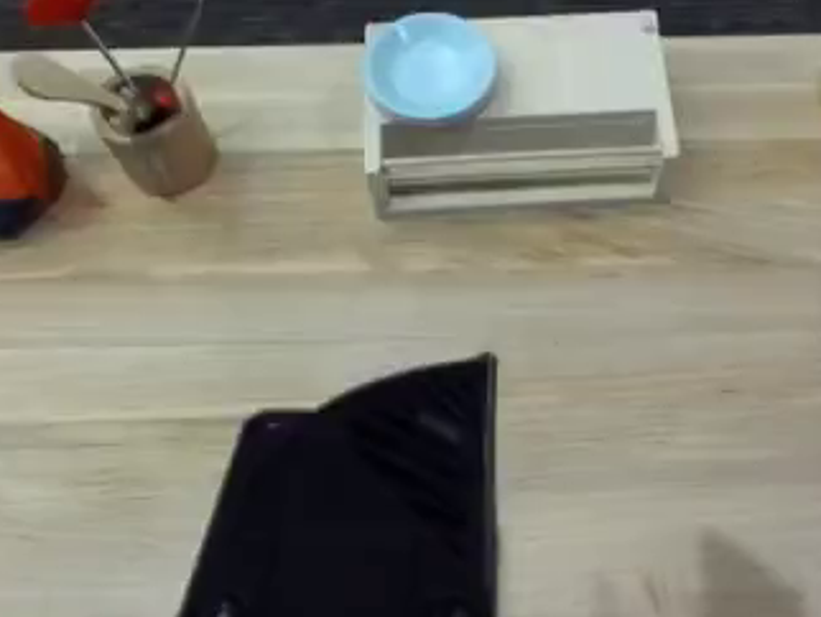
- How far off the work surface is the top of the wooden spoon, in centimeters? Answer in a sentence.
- The top of the wooden spoon is 9.9 centimeters above the work surface.
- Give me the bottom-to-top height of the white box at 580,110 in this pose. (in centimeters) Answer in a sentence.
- The white box at 580,110 stands 5.4 centimeters high.
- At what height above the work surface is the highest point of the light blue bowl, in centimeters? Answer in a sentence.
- The top of the light blue bowl is 7.2 centimeters above the work surface.
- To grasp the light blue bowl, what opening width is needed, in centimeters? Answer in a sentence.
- The light blue bowl is roughly 7.9 centimeters across.
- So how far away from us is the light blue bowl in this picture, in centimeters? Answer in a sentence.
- The image puts the light blue bowl at a depth of 55.9 centimeters.
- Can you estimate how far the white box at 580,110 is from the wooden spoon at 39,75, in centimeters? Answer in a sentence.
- distance from the wooden spoon at 39,75 to the white box at 580,110 is roughly 31.1 centimeters
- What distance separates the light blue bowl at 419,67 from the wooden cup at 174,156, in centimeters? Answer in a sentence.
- distance from the light blue bowl at 419,67 to the wooden cup at 174,156 is roughly 16.1 centimeters
